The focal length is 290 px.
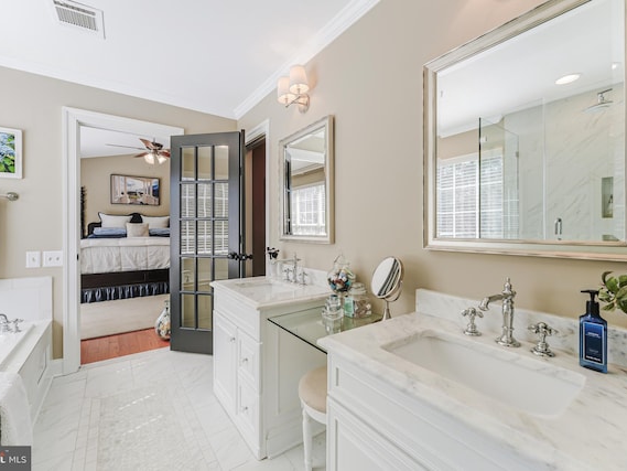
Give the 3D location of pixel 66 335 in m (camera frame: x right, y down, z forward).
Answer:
(-2.10, 0.85, 2.45)

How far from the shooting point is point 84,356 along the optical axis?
278cm

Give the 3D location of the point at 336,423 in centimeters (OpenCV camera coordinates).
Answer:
(8, 65, 102)

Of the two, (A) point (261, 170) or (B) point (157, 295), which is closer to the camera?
(A) point (261, 170)

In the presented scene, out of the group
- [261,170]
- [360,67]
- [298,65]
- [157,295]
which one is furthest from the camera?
[157,295]

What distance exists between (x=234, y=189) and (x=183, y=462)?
207cm

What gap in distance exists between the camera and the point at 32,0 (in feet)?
5.52

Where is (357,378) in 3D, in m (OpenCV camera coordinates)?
(0.14, 0.46, 0.94)

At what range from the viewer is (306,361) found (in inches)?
67.1

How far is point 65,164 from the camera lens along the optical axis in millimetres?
2433

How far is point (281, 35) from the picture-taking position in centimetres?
202

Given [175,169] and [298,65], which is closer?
[298,65]

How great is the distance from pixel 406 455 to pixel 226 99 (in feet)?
10.5

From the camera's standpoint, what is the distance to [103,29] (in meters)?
1.94

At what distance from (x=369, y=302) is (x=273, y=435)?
90 cm

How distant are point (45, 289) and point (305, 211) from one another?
2260 millimetres

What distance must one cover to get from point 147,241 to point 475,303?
5559 millimetres

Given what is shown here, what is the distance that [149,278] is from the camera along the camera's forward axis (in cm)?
526

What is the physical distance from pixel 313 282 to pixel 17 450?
5.39 ft

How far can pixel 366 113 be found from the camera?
5.57ft

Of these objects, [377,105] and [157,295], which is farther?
[157,295]

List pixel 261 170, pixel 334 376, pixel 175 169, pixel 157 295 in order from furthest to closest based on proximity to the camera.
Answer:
pixel 157 295 > pixel 261 170 > pixel 175 169 > pixel 334 376

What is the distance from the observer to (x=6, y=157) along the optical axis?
2.24 m
